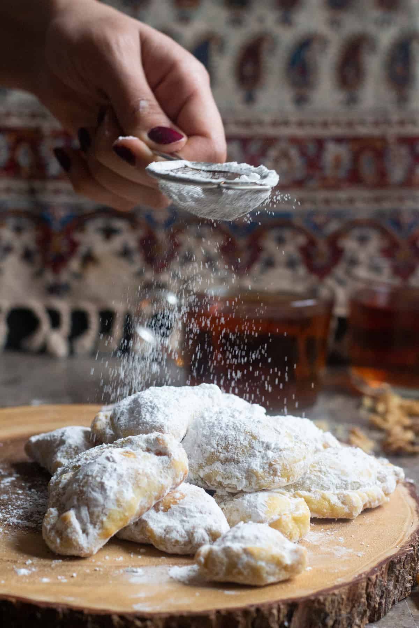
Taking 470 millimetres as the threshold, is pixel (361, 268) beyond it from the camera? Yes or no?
yes

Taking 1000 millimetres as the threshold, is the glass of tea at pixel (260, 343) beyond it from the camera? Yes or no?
no

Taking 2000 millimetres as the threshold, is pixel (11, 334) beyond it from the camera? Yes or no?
no

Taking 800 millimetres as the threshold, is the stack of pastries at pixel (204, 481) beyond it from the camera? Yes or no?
no

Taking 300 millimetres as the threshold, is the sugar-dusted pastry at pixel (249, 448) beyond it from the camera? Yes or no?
yes

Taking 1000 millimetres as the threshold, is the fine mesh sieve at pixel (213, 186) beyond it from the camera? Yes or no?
no

